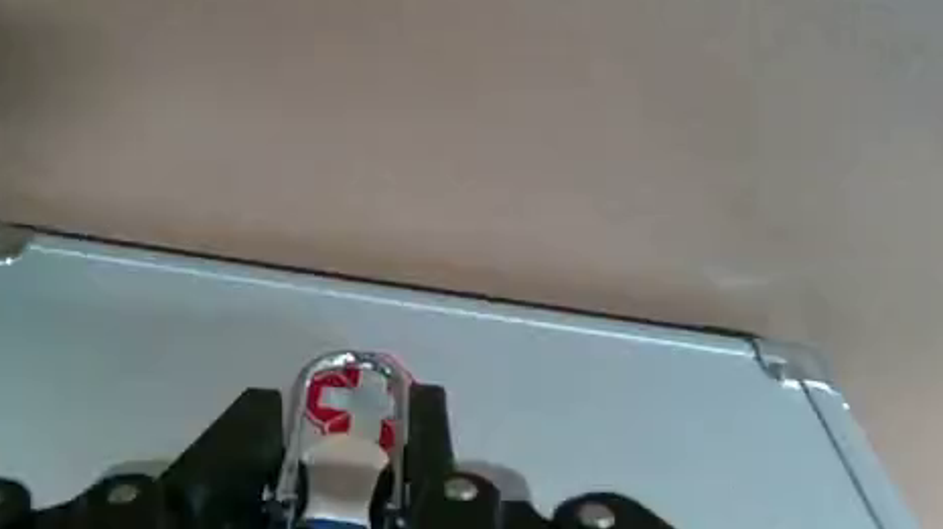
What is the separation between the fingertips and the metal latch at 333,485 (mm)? 16
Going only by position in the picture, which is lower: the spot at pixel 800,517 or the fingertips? the spot at pixel 800,517
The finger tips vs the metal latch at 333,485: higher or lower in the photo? higher
